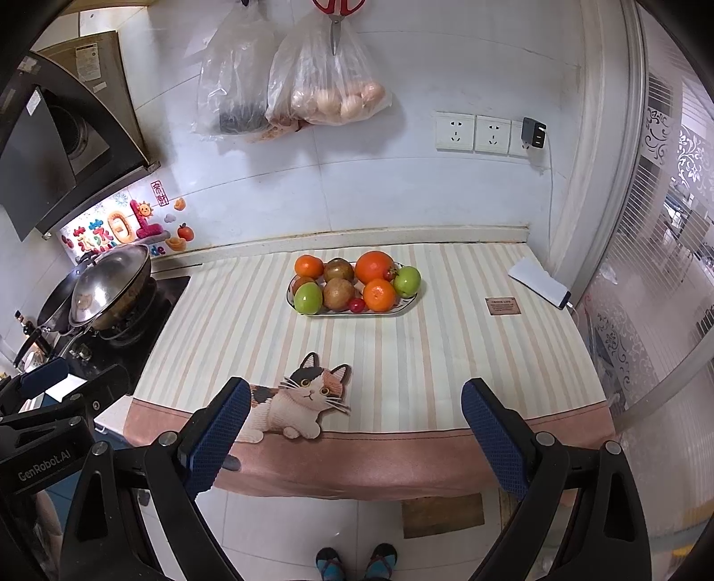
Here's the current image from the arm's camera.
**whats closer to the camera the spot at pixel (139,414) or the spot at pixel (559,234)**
I'd say the spot at pixel (139,414).

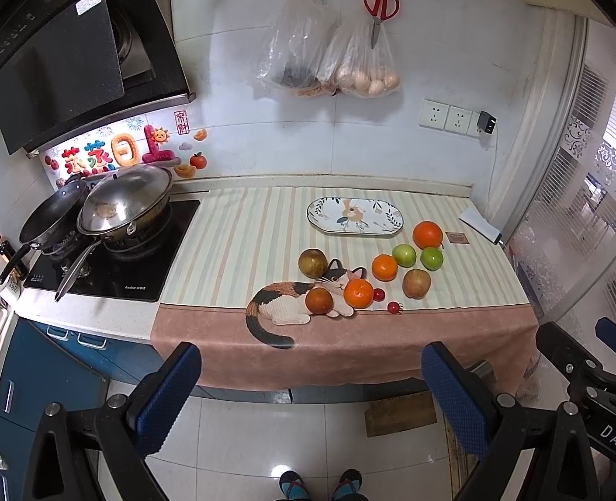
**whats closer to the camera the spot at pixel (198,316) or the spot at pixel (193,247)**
I'd say the spot at pixel (198,316).

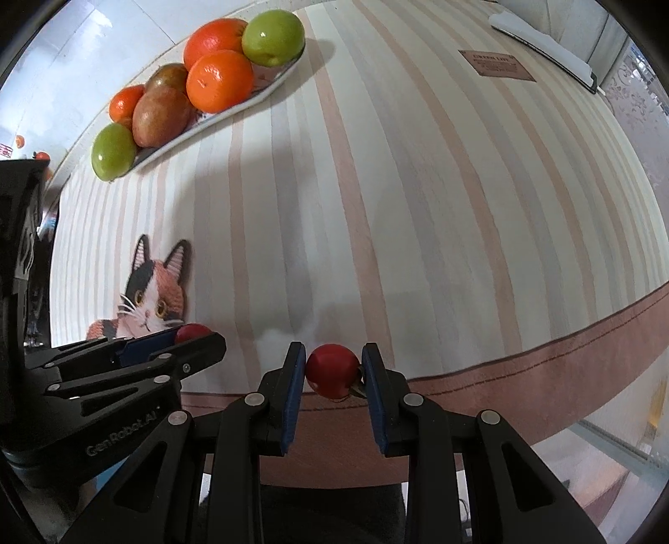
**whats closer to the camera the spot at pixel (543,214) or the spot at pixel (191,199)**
I'd say the spot at pixel (543,214).

